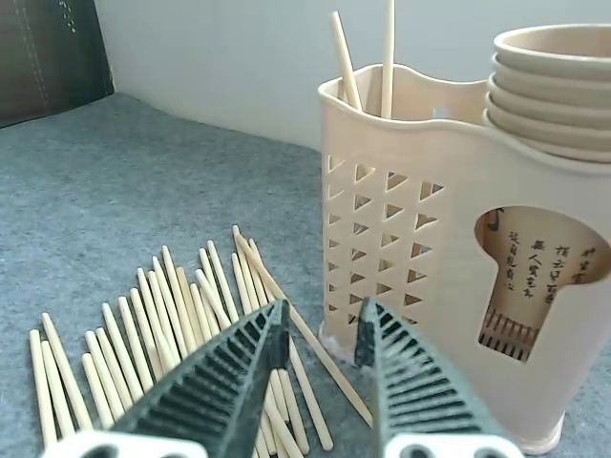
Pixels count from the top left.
(1) How far back from the lens is the surface at (57, 128)? Tell me briefly.
Solution: Depth: 59.2 cm.
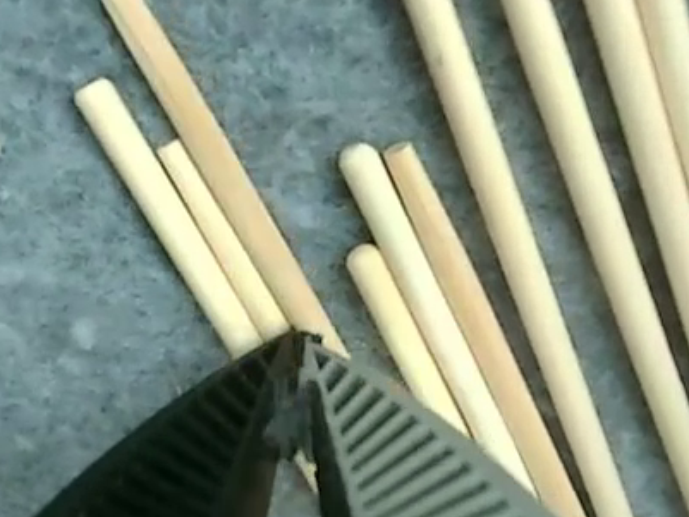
(2) How far back from the lens is the surface at (260, 158)? Tell me briefly.
Solution: Depth: 12.1 cm.
